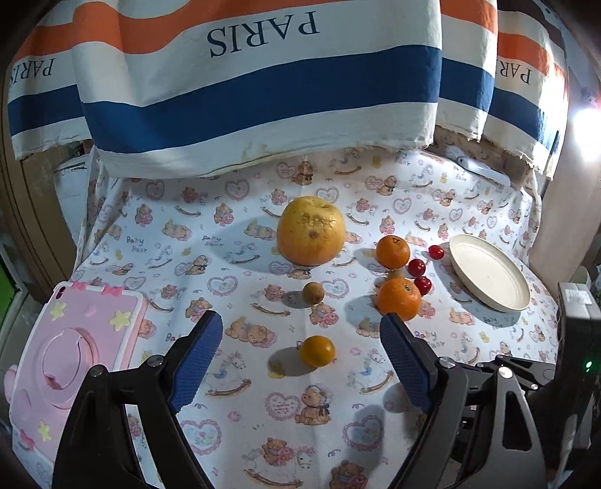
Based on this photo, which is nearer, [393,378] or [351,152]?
[393,378]

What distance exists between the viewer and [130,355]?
171mm

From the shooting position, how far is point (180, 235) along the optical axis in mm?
320

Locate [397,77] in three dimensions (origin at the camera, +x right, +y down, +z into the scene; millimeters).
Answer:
(97, -171, 164)

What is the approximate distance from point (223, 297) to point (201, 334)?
0.533 ft

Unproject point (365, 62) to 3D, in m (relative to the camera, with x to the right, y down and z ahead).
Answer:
(0.069, -0.197, 0.174)

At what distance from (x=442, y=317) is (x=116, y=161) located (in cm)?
43.5

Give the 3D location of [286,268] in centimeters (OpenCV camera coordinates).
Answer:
(-1.6, 2.2, 29.2)

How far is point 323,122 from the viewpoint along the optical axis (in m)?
0.220

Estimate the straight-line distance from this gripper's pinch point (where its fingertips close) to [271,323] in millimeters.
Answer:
105

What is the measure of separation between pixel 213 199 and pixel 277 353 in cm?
23.3

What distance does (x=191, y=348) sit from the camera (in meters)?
0.078

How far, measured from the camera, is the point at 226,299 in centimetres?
24.2

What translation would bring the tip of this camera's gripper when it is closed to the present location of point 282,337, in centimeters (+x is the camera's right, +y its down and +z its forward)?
(-1.6, 4.9, 8.2)

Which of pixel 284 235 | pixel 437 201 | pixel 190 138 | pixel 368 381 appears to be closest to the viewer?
pixel 368 381

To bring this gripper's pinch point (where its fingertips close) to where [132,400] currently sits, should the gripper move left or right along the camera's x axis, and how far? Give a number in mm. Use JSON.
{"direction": "left", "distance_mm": 57}

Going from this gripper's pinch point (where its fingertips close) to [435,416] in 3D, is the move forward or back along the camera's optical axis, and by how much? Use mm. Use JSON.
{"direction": "back", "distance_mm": 86}

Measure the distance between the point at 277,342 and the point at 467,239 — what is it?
401mm

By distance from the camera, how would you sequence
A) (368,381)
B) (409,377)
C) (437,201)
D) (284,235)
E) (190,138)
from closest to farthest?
1. (409,377)
2. (368,381)
3. (190,138)
4. (284,235)
5. (437,201)

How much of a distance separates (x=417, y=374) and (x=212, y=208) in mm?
325

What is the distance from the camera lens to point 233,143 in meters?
0.223

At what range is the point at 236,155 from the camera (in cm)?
22.8

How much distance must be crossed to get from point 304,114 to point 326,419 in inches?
11.42

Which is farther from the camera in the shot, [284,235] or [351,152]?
[351,152]

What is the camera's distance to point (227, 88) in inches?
7.63

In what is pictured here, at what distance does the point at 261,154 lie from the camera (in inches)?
9.10

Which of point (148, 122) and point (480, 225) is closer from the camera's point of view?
point (148, 122)
